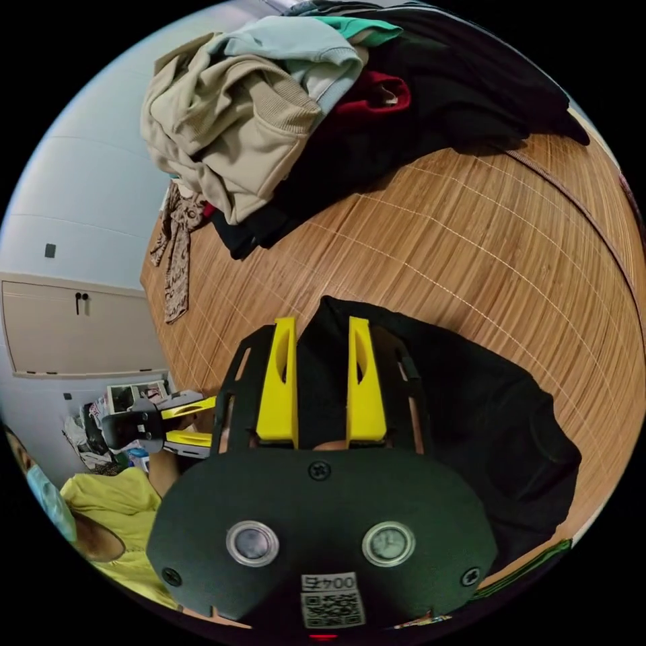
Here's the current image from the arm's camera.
The spot at pixel x=295, y=289 or the spot at pixel x=332, y=381, farther from camera? Tell me briefly. The spot at pixel x=295, y=289.
the depth at the spot at pixel x=281, y=284? (in millimeters) Answer in a sentence. The depth is 281 mm.
Say the depth of the spot at pixel x=247, y=291. (in millimeters) Tell me briefly. Roughly 316 mm.
How far does the spot at pixel x=281, y=284 sit from the spot at pixel x=295, y=289? (in millimeters) Tell me briefly. Roughly 29 mm.
How far off is the spot at pixel x=441, y=412 from whoever took this picture? (in millimeters) Tell me briefly. 161 mm, roughly.
From the viewpoint of this shot, is the spot at pixel x=341, y=307 under 120 mm away? No
Estimate the distance between the camera and the spot at pixel x=375, y=198. (in millimeters) Tell me briefly. Estimated at 216 mm.
